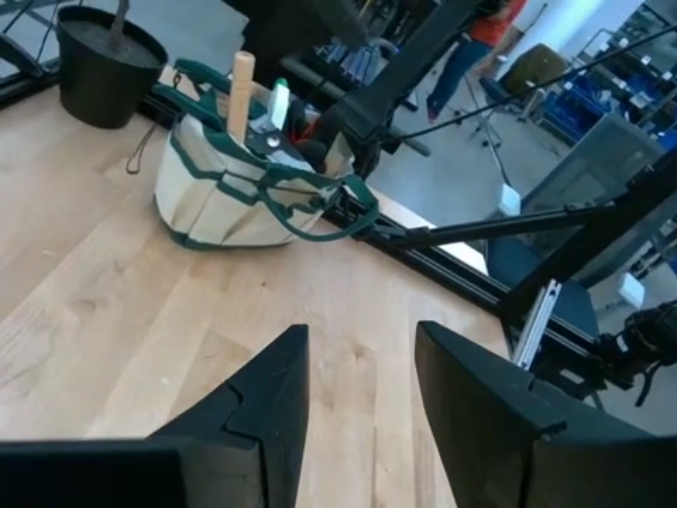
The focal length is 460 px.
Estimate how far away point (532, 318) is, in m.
0.681
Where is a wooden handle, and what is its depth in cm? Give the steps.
Position in the image: (243, 71)
Edge pixels: (234, 137), (246, 52)
Apparent size = √((246 - 234)² + (137 - 52)²) = 86 px
Real size ≈ 7.2 cm
Depth = focal length · real size / apparent size = 460 · 7.2 / 86 = 38.5 cm
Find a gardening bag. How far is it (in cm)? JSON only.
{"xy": [239, 199], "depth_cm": 43.6}
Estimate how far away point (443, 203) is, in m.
3.172
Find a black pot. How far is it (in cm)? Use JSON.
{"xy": [105, 83], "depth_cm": 50.2}
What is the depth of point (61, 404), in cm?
31.6
